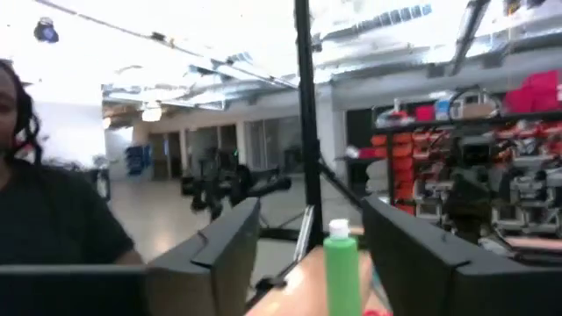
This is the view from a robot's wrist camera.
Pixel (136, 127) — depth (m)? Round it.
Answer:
4.8 m
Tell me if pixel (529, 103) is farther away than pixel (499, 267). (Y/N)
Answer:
Y
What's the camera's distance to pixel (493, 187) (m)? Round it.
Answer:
0.5 m
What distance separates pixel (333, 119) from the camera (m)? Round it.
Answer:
4.9 m
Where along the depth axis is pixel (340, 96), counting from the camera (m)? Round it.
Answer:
4.9 m
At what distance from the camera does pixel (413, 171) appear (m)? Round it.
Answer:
2.4 m
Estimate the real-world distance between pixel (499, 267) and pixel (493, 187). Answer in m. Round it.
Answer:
0.5 m
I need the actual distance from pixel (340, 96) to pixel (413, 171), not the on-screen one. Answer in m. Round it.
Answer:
2.7 m
